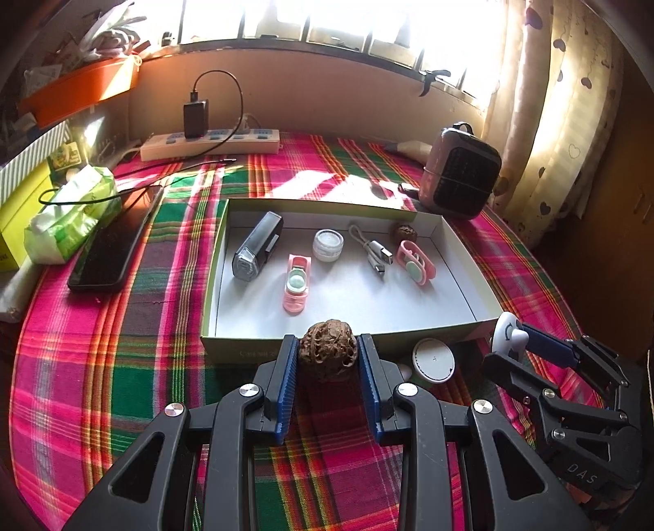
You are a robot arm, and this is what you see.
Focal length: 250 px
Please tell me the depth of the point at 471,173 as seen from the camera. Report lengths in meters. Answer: 0.293
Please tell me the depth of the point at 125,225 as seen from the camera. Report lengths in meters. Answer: 0.204
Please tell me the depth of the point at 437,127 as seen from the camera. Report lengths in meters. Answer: 0.536
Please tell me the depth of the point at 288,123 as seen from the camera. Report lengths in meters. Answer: 0.486
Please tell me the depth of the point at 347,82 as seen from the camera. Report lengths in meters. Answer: 0.436
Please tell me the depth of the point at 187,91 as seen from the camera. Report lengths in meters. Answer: 0.367
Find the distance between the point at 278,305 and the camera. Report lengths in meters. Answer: 0.191
